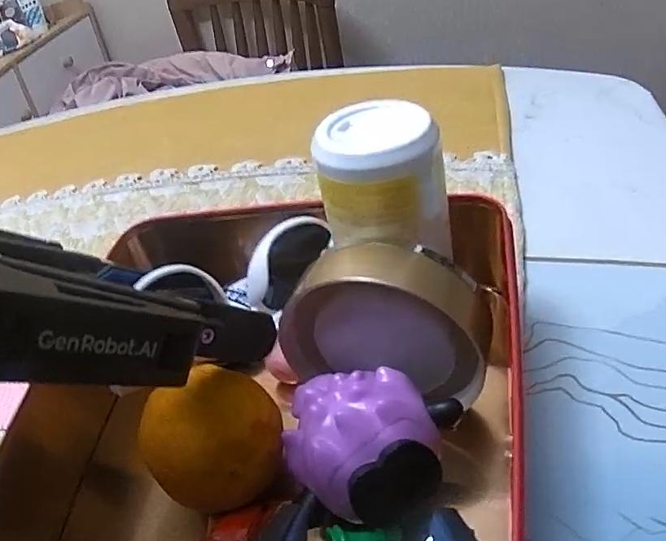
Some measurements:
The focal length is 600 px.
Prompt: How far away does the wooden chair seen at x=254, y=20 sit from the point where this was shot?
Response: 119.4 centimetres.

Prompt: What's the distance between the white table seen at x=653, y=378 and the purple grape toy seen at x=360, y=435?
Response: I get 14.7 centimetres.

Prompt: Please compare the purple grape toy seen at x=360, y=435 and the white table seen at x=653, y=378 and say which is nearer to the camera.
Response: the purple grape toy

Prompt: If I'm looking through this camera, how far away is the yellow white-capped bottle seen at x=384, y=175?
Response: Somewhere near 19.8 centimetres.

